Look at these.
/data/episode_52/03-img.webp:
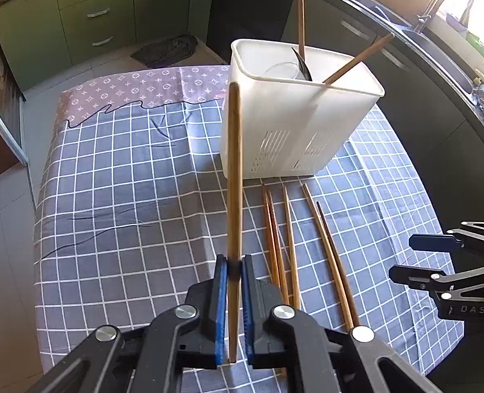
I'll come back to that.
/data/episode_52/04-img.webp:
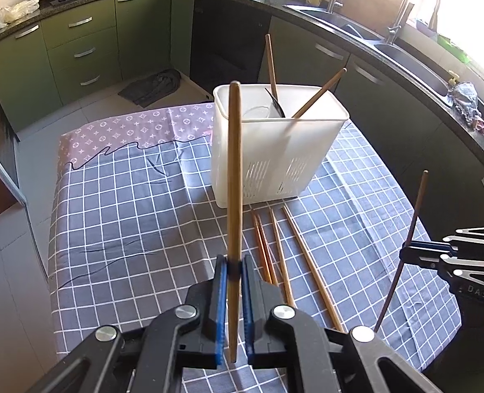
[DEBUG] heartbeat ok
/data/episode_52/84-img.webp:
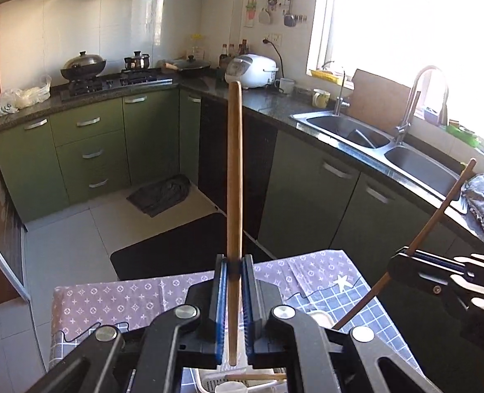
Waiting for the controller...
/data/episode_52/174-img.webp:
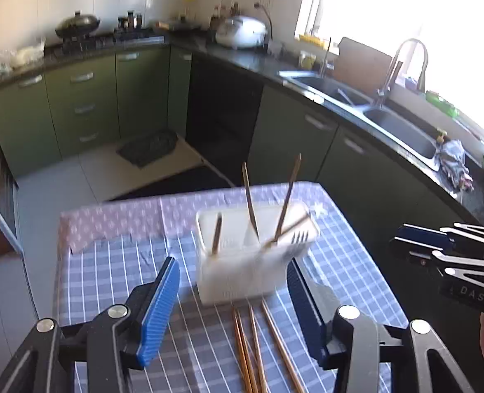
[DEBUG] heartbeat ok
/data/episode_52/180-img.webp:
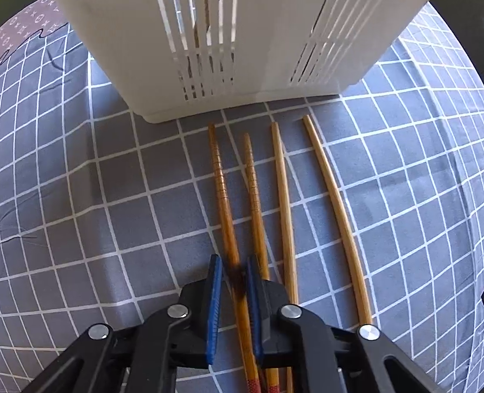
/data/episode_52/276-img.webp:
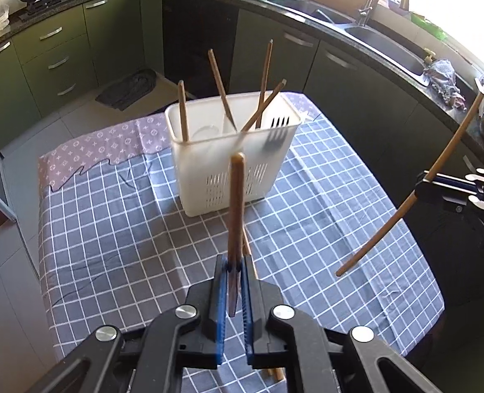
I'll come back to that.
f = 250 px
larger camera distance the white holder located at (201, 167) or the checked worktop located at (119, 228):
The checked worktop
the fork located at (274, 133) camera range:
264 mm
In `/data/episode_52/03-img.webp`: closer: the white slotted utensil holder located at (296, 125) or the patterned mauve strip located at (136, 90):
The white slotted utensil holder
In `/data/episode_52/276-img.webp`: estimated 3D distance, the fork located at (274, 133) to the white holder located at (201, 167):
86 mm
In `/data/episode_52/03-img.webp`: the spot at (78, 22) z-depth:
1006 mm
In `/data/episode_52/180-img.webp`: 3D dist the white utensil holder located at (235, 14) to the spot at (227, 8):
4 mm
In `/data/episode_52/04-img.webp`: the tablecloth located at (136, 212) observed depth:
325 mm
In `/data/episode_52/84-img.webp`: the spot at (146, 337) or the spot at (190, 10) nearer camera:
The spot at (146, 337)
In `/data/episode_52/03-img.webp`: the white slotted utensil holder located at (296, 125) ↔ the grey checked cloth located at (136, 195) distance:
193 mm
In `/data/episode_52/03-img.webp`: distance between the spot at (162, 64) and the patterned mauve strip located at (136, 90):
1351 mm
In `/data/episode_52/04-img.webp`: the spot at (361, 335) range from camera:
64 mm
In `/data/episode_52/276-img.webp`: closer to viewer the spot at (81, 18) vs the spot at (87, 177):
The spot at (87, 177)
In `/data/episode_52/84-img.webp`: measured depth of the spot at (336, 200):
914 mm
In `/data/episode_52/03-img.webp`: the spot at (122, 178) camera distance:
285 mm
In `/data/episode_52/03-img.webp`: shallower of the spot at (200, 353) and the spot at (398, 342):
The spot at (200, 353)
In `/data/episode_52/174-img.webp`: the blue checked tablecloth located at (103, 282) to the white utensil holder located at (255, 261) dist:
258 mm
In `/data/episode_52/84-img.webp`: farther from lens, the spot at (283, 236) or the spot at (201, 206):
The spot at (201, 206)
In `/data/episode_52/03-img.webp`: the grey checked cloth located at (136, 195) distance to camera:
278 mm
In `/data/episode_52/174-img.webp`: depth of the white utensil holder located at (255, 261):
287 mm
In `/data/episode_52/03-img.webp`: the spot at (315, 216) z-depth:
307 mm
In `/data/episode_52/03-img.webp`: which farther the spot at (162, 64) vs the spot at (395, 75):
The spot at (162, 64)
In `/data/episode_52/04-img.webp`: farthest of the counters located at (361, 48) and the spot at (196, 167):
The counters located at (361, 48)
